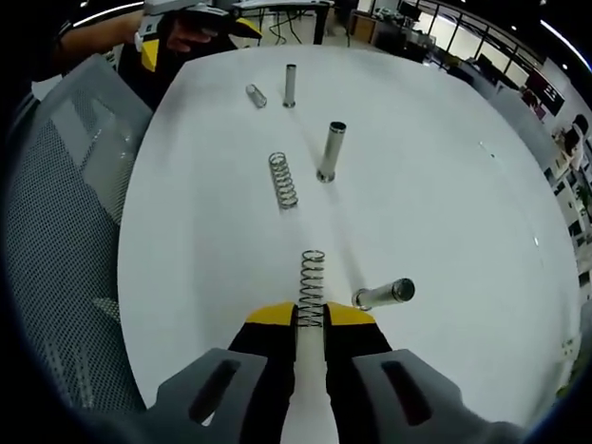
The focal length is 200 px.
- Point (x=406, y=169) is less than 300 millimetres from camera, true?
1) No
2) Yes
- 2)
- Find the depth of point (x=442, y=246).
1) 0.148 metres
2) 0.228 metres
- 1)
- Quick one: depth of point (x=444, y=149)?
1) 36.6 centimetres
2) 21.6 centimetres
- 2)
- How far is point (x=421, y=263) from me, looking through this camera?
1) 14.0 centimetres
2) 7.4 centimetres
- 1)
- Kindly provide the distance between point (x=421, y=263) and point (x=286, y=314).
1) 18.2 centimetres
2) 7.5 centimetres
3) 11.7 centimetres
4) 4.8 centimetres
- 3)
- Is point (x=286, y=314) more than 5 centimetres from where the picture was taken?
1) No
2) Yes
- 2)
